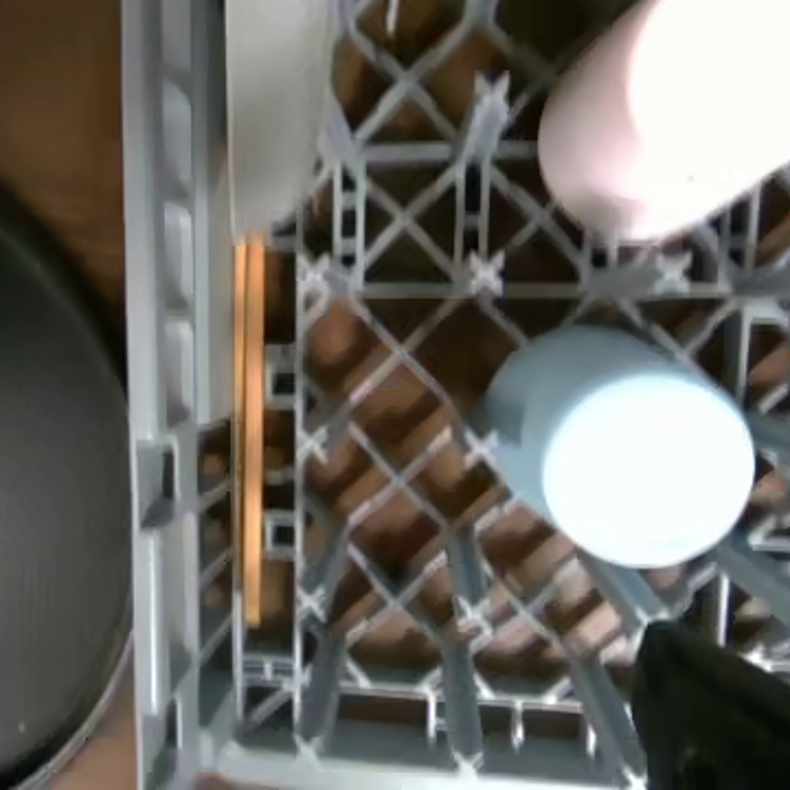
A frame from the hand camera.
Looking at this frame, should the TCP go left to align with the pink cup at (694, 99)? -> nope
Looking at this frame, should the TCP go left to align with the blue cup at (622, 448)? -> nope
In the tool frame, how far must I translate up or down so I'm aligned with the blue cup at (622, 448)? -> Go 0.027 m down.
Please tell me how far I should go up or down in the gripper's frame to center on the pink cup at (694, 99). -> It's 0.064 m up in the gripper's frame.
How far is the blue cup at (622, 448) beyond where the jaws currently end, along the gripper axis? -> About 0.105 m along the axis.
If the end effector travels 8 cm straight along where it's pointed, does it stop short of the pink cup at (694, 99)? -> yep
